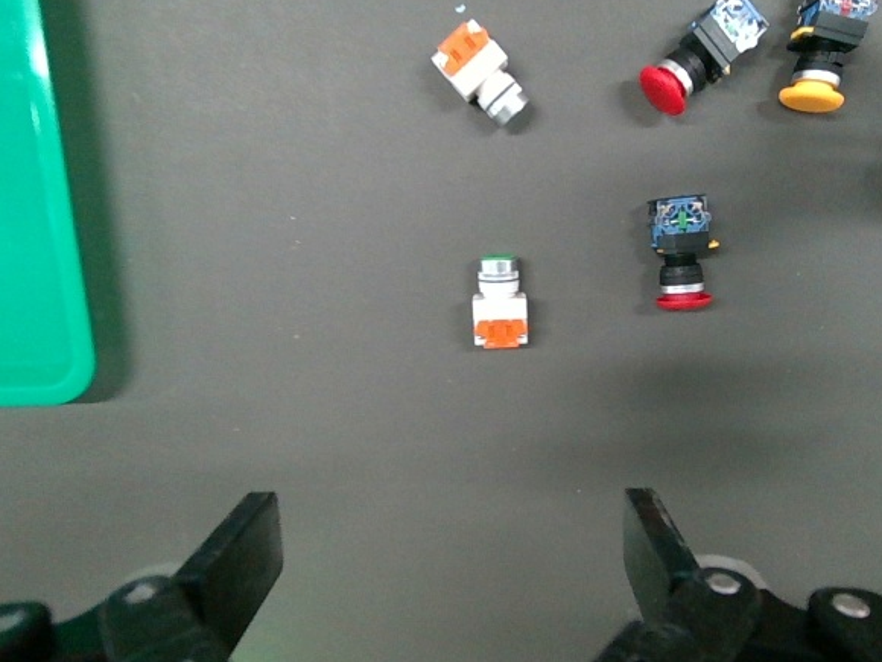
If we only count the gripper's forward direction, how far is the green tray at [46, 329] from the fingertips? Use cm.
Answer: ~26.9 cm
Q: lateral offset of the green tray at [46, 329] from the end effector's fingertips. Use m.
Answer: Left 0.318 m
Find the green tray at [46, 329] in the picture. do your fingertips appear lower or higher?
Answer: Lower
